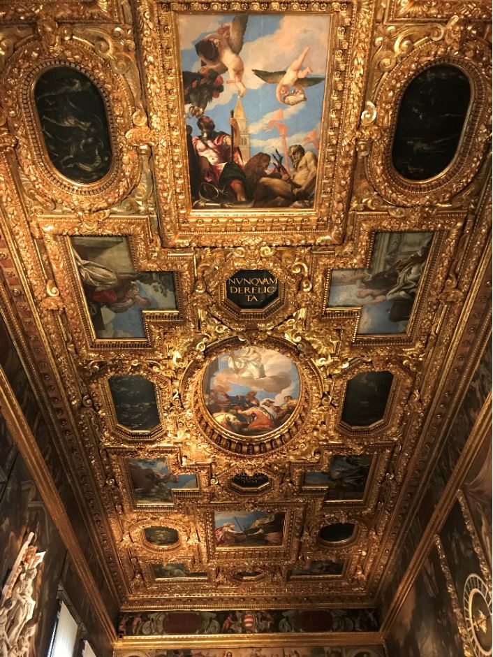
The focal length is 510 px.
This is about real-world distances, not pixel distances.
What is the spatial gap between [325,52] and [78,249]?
13.7 ft

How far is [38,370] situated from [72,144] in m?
4.03

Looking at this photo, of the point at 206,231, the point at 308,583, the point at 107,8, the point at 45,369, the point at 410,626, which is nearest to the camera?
the point at 107,8

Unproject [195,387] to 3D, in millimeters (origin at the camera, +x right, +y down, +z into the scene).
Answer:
(-940, 1081, 9414)

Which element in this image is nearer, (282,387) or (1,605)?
(1,605)

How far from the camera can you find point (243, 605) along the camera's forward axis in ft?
50.0

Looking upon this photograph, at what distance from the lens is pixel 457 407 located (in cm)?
941

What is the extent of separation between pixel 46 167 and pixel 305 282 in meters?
3.91

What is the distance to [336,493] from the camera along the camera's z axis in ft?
39.7

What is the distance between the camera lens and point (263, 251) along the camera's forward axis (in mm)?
7434

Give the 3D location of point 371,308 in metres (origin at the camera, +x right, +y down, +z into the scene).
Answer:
(2.03, -0.32, 8.38)

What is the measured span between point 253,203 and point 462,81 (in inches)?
114

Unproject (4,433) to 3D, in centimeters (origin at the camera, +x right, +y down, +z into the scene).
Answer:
(-363, 158, 771)

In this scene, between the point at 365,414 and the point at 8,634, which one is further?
the point at 365,414

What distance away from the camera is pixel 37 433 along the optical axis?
9031mm

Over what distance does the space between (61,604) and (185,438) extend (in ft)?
13.2

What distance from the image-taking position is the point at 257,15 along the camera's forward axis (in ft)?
18.0

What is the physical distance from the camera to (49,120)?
612 centimetres

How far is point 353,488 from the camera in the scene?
39.3 ft

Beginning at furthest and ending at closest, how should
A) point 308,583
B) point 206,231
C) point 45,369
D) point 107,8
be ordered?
point 308,583
point 45,369
point 206,231
point 107,8

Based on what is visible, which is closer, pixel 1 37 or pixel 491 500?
pixel 1 37

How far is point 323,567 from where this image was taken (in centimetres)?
1456

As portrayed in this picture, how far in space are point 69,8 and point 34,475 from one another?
23.4 feet
